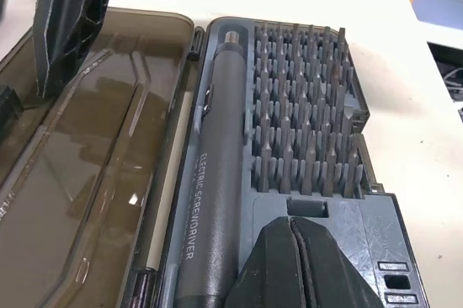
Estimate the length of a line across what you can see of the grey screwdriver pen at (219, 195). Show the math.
Actual span: about 1.6 cm
Endpoints: (191, 191), (240, 198)
Apparent span = sqrt((240 - 191)^2 + (198 - 191)^2) = 49 px
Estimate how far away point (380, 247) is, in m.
0.108
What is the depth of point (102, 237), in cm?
11.4
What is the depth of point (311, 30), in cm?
18.3
